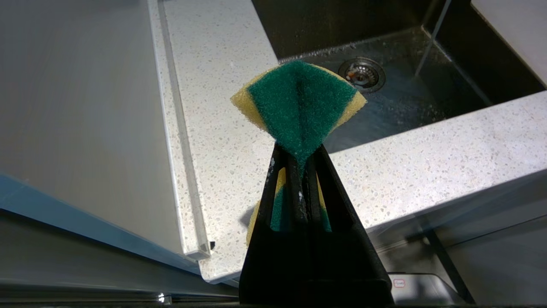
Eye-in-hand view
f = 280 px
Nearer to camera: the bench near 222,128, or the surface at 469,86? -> the bench near 222,128
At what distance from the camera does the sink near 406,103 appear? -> 59.5 centimeters
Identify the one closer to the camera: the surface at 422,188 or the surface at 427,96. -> the surface at 422,188
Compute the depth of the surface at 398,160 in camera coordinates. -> 33.9 centimeters
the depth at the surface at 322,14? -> 59.5 centimeters
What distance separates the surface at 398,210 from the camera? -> 31.1 centimeters
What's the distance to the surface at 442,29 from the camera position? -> 63.3 centimeters
